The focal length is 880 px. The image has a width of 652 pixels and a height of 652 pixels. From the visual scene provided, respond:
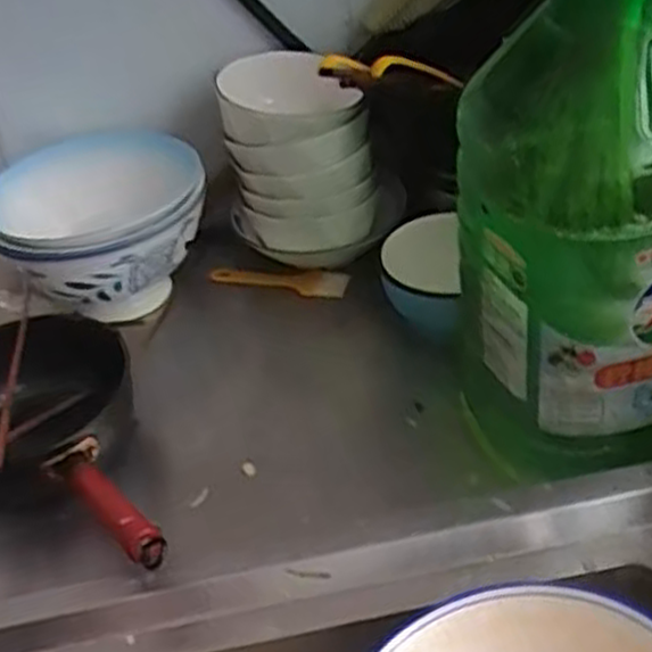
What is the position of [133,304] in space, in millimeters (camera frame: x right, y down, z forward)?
(-213, -24, 973)

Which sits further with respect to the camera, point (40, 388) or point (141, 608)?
point (40, 388)

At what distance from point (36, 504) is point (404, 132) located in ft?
1.65

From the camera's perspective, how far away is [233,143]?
899 millimetres

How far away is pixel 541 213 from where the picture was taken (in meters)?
0.54

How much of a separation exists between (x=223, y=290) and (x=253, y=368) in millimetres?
147

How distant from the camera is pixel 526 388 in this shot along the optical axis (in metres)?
0.64

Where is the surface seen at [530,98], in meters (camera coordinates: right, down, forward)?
(0.143, -0.159, 0.618)

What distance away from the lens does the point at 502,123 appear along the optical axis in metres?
0.63

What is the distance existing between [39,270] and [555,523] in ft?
1.75

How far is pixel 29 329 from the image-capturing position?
2.738 ft

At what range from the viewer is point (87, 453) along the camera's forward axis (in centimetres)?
72.0

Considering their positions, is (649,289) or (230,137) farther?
(230,137)

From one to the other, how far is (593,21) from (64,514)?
0.55 m

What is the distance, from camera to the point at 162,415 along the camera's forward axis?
0.83 metres

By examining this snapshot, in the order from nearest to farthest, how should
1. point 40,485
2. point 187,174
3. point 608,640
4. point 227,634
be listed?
1. point 608,640
2. point 227,634
3. point 40,485
4. point 187,174

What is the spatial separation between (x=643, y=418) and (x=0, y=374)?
0.56m

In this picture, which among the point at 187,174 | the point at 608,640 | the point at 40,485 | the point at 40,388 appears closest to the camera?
the point at 608,640

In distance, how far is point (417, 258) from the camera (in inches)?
32.88

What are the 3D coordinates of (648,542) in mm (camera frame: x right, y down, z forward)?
(230, 154, 625)

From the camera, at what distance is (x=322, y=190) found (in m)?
0.90

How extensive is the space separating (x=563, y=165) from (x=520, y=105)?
4.52 inches

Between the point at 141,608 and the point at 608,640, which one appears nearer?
the point at 608,640
